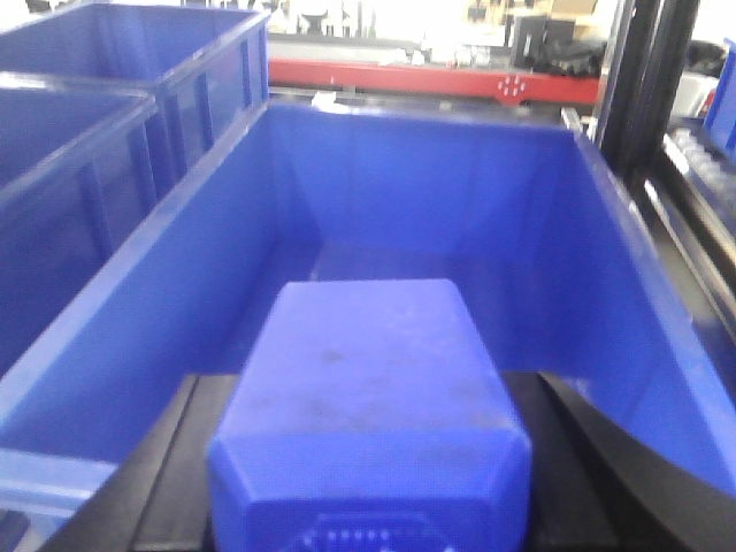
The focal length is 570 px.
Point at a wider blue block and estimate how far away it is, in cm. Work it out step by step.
Pixel: (372, 434)
Edge pixels: (224, 415), (515, 415)
Size in the image = 515 − 224 = 291 px
Actual size ≈ 3.7 cm
Distance from the camera = focal length × actual size ÷ size in the image = 570 × 3.7 ÷ 291 = 7.2 cm
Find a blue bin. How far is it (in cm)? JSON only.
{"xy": [510, 212], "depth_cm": 65.1}
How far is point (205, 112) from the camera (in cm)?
78.3
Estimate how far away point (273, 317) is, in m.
0.100
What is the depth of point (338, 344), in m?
0.088
